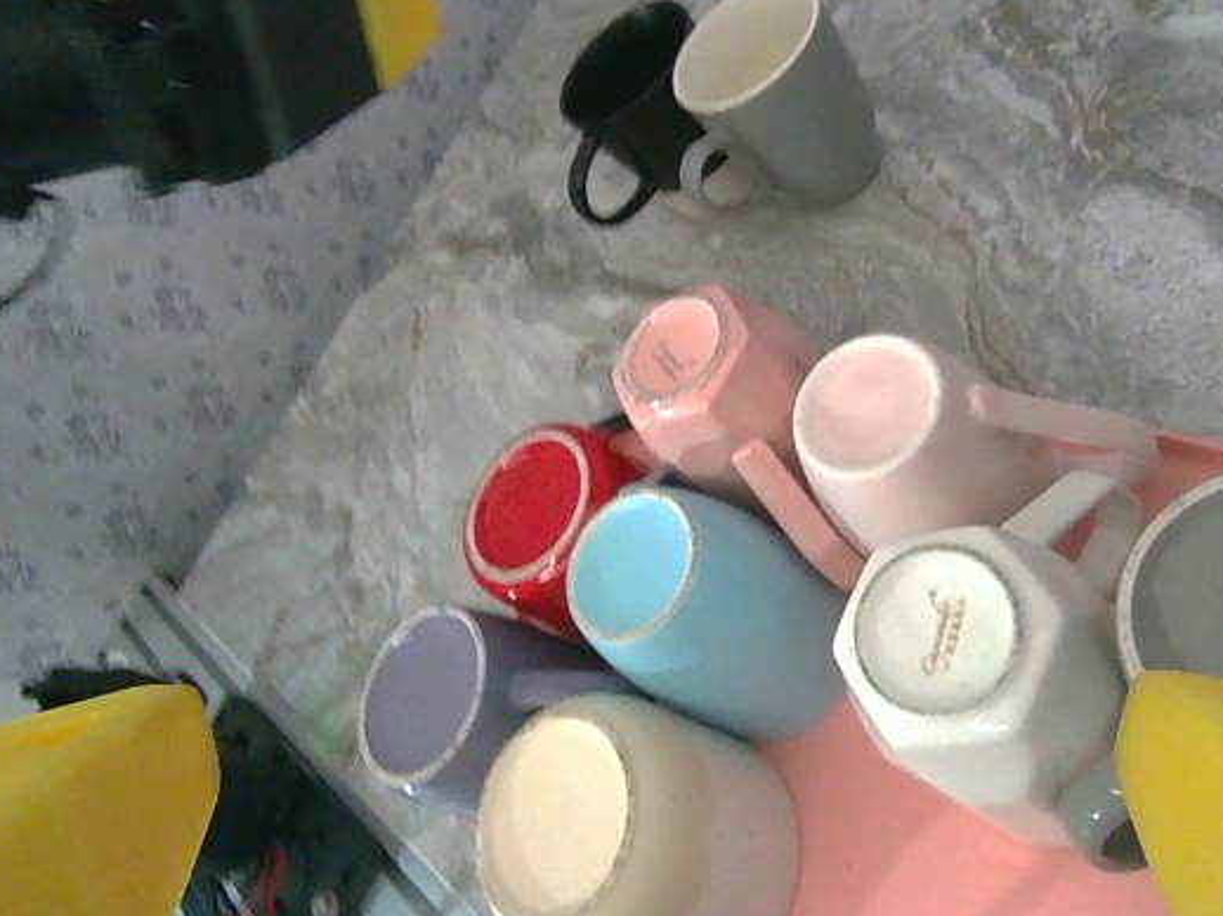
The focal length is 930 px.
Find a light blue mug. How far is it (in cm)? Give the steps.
Pixel: (692, 596)
Endpoints: (668, 701), (759, 520)
Span in pixels = √((759 - 668)² + (701 - 520)²) = 203 px
Physical span ≈ 7.2 cm
Depth = focal length · physical span / span in pixels = 930 · 7.2 / 203 = 33.0 cm
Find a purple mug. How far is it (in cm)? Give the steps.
Pixel: (456, 678)
Endpoints: (368, 767), (548, 633)
Span in pixels = √((548 - 368)² + (767 - 633)²) = 224 px
Physical span ≈ 8.9 cm
Depth = focal length · physical span / span in pixels = 930 · 8.9 / 224 = 37.0 cm
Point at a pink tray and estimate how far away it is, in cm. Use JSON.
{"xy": [898, 867], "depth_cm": 32.2}
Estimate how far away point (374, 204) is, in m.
0.838
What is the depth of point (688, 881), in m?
0.290
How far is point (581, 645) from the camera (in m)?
0.403
